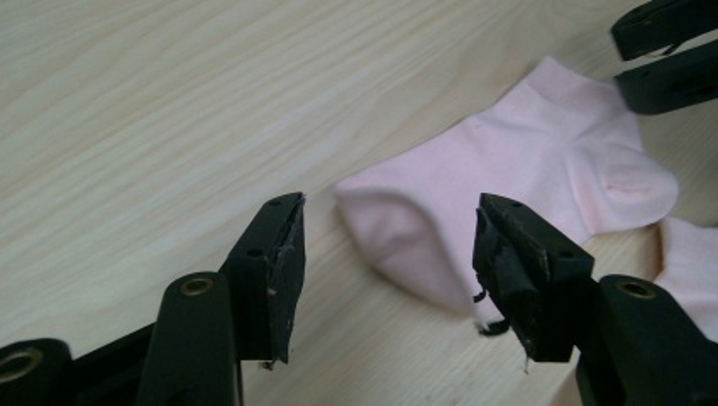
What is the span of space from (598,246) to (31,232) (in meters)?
0.245

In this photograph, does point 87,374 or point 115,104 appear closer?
point 87,374

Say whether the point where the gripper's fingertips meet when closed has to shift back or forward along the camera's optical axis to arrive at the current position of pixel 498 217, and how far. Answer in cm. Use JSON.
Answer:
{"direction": "back", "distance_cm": 2.1}

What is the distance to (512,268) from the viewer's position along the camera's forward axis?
83mm

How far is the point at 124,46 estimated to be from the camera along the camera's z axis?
0.175 metres

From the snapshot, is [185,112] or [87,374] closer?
[87,374]

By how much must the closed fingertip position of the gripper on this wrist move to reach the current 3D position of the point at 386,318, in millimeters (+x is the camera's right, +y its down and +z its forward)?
(2, 40, 36)

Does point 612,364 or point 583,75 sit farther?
point 583,75

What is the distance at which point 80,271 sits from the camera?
14.0 centimetres

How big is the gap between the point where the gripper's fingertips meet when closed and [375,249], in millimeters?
43

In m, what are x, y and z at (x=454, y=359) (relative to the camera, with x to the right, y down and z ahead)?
(0.039, 0.063, 0.148)

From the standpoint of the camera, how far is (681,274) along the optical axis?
16.6 centimetres

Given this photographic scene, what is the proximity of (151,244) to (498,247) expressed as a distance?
130 millimetres

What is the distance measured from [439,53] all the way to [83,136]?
0.581 ft

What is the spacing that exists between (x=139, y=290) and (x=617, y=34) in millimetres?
240

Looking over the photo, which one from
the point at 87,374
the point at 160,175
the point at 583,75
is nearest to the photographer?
the point at 87,374

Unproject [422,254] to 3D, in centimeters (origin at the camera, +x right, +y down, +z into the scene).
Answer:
(2.6, 2.1, 15.1)

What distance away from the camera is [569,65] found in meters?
0.213

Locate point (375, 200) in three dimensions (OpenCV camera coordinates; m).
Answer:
(0.007, -0.001, 0.159)

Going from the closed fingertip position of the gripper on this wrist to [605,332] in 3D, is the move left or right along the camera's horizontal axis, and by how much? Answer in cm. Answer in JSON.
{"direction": "right", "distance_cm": 3.4}

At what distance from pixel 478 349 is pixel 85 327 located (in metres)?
0.151

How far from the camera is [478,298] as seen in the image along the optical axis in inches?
5.79

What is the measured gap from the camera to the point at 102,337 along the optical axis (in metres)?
0.133

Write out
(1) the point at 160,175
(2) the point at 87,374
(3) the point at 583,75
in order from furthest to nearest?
1. (3) the point at 583,75
2. (1) the point at 160,175
3. (2) the point at 87,374

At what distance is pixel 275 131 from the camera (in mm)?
171

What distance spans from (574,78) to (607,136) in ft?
0.117

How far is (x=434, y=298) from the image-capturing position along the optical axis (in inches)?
6.01
